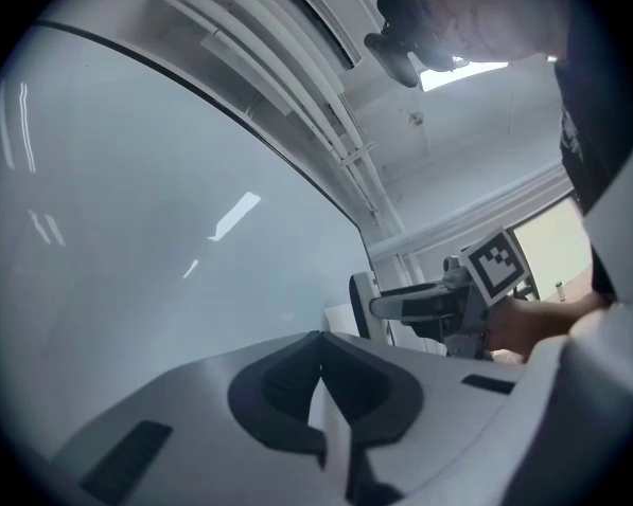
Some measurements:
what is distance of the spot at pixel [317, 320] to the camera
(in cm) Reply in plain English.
Depth: 21.4 centimeters.
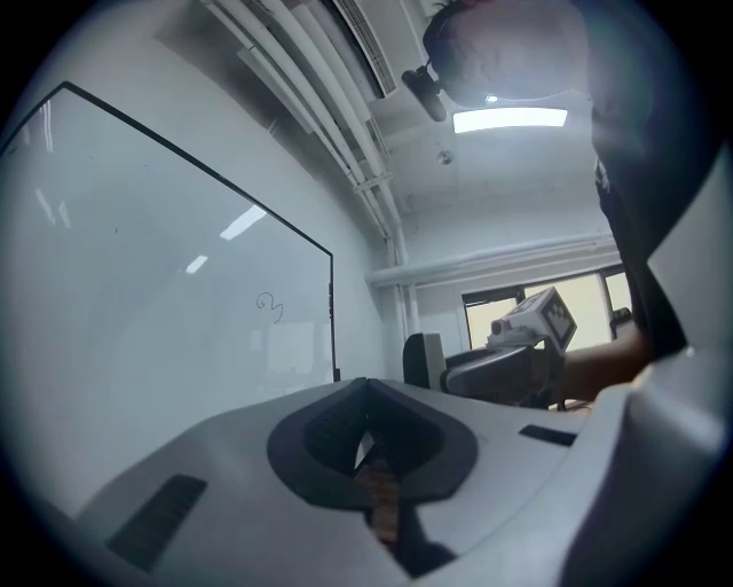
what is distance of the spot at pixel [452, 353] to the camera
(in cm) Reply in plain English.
Depth: 200.2 centimeters.
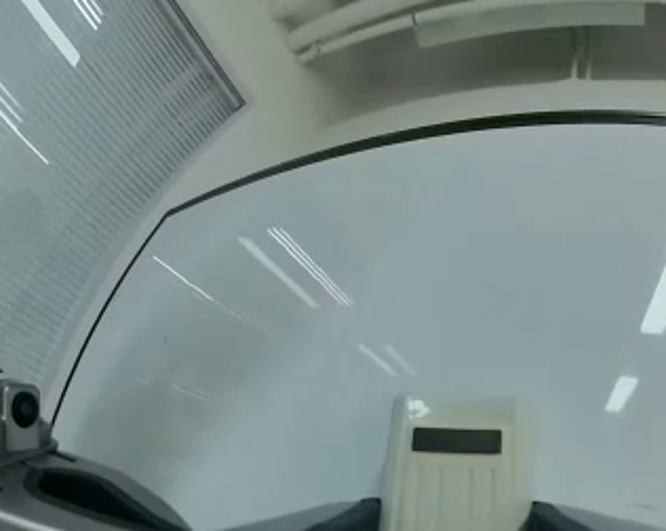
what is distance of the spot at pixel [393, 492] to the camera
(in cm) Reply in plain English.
Depth: 8.4 centimeters.
